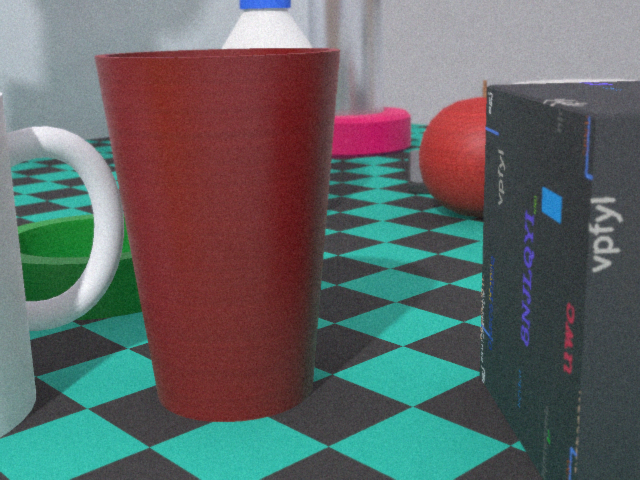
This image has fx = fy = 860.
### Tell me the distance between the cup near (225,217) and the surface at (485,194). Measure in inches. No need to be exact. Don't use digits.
Three inches.

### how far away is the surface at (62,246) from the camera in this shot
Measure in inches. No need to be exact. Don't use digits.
Seventeen inches.

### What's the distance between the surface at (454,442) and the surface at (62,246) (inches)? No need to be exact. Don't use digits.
Ten inches.

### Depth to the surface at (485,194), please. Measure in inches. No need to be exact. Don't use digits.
Eleven inches.

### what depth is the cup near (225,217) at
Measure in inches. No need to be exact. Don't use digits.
Nine inches.

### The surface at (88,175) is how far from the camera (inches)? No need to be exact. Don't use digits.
Eleven inches.

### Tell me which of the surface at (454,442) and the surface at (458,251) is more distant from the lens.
The surface at (458,251).

